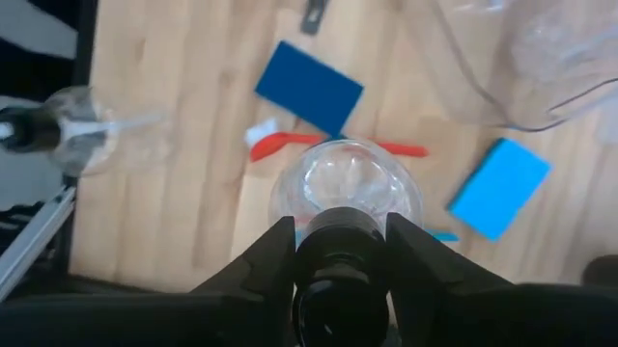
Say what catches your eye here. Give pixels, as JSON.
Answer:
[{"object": "small clear bottle", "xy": [347, 186]}]

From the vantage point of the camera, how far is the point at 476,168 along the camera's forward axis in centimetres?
35.7

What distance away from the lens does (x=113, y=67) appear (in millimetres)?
358

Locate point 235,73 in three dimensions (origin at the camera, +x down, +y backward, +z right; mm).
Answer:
(-116, -355, -81)

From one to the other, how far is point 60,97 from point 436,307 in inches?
11.08

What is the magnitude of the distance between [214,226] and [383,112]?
0.24 meters

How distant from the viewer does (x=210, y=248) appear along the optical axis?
377mm

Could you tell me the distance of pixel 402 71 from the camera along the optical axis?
1.144 ft

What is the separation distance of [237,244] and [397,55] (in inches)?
11.26

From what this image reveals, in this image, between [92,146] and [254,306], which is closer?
[254,306]

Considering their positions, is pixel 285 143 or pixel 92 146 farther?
pixel 285 143

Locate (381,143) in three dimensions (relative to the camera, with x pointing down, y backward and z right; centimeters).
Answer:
(-3.7, -35.8, 8.6)

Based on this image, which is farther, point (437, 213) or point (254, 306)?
point (437, 213)

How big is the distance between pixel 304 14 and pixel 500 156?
26.8 cm

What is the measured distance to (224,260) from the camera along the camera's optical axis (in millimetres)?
378

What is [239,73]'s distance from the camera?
354mm

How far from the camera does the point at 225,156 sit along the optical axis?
0.36 metres

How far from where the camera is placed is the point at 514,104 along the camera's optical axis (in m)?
0.35
